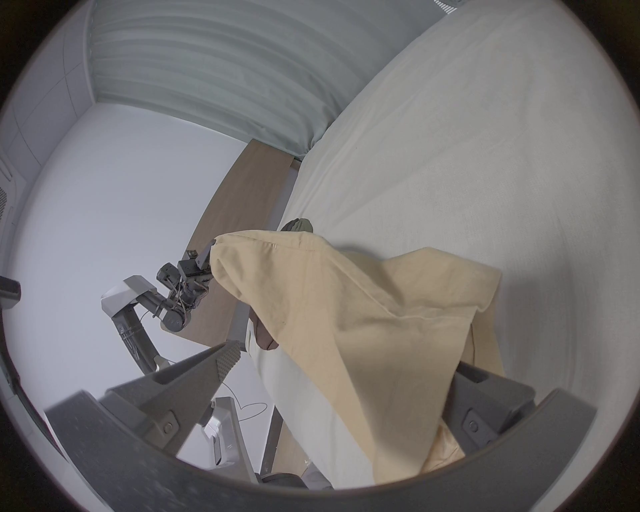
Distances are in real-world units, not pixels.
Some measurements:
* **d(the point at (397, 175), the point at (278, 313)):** 29.3 cm
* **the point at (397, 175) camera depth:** 26.5 cm
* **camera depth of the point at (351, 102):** 81.6 cm
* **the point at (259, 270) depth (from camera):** 25.5 cm
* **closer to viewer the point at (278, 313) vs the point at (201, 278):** the point at (278, 313)
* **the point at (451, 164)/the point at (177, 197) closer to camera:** the point at (451, 164)
